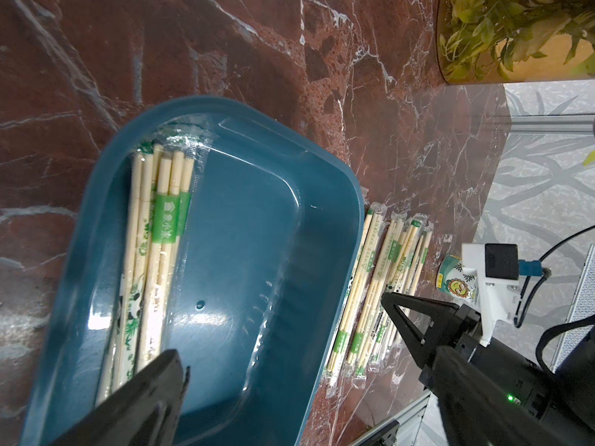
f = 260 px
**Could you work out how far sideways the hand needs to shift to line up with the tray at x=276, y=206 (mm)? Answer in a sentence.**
The lateral move that lines the hand up with the tray at x=276, y=206 is 25 millimetres to the left.

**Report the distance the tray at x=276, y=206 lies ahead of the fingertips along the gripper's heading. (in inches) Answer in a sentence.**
Counting only the direction the gripper points, the tray at x=276, y=206 is ahead of the jaw tips by 5.2 inches.

